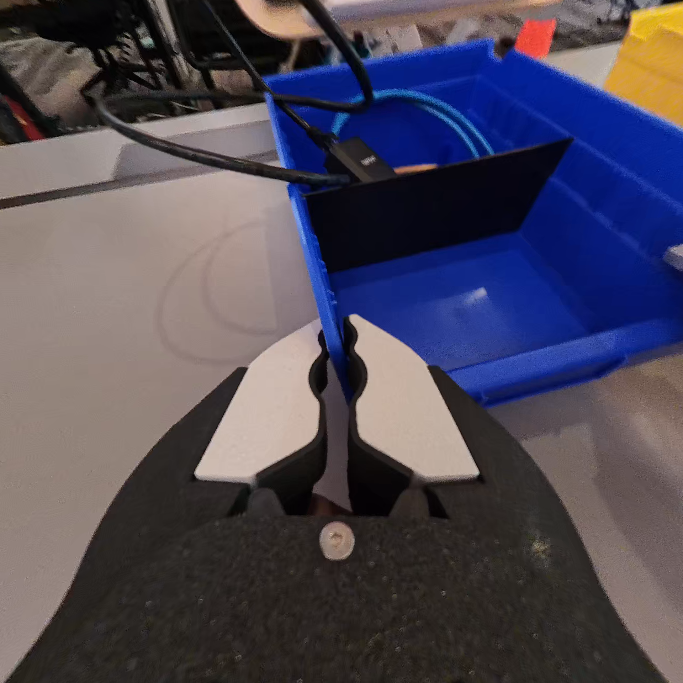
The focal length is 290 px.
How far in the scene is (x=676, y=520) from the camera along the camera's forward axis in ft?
0.51

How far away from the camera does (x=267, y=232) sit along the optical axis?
0.985 ft

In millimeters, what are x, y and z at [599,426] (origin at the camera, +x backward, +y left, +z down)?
(-183, -165, 54)

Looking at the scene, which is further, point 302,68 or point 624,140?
point 302,68

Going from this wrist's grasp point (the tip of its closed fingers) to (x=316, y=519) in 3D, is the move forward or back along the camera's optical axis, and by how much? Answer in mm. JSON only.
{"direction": "back", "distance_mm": 91}

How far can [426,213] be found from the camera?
8.54 inches

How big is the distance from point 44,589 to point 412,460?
22.8 centimetres

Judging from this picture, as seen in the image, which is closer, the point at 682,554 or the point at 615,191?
the point at 682,554

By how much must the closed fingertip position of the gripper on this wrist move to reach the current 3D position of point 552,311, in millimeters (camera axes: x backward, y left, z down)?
(-77, -163, -13)

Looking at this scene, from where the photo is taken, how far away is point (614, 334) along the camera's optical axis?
143 millimetres

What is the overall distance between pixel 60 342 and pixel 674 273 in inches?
17.31

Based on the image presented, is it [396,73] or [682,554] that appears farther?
[396,73]

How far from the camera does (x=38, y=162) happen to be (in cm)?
40.6

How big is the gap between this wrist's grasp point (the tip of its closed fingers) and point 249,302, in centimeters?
13.8

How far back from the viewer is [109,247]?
0.30 metres

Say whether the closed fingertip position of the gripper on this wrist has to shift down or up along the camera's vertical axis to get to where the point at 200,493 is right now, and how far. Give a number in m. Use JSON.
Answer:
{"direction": "down", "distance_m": 0.042}

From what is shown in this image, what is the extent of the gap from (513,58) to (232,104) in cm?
227.5

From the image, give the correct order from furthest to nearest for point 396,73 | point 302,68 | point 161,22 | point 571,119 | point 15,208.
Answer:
point 161,22 → point 302,68 → point 15,208 → point 396,73 → point 571,119

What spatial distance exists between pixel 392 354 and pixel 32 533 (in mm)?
241

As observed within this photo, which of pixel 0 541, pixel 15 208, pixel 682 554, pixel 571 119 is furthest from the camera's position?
pixel 15 208

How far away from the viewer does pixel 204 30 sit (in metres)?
1.21

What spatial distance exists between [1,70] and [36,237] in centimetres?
63.6

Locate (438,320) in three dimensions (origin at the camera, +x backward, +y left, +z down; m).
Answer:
(-0.223, -0.075, -0.016)

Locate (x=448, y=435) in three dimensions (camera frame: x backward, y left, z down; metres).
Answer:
(-0.072, -0.027, 0.024)

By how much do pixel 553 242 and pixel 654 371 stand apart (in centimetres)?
11.6

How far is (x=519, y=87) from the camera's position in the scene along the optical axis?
23.8 centimetres

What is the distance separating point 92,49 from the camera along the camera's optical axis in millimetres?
1864
